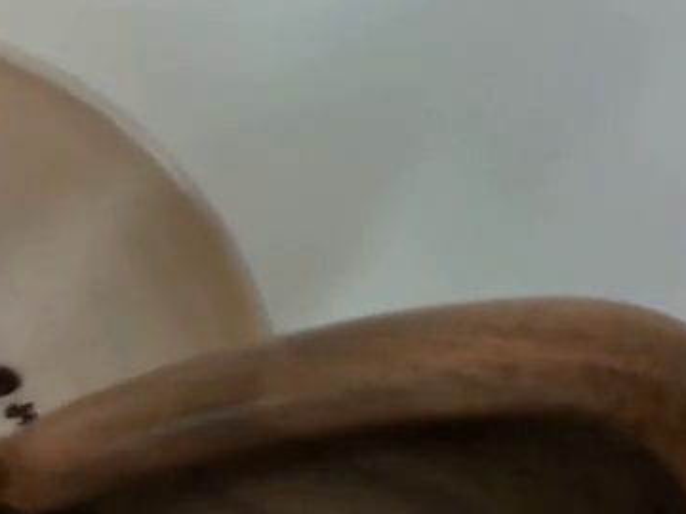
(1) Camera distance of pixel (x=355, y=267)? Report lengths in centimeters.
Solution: I'd say 35.7 centimeters.
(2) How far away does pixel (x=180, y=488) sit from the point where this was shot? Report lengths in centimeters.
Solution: About 13.3 centimeters.
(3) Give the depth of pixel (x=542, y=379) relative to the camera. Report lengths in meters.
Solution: 0.110 meters, roughly.
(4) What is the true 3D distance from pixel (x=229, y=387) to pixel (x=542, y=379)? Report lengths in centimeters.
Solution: Somewhere around 3.2 centimeters.
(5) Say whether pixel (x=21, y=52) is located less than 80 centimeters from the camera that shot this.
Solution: yep
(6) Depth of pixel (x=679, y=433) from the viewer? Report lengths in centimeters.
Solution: Estimated at 11.0 centimeters.
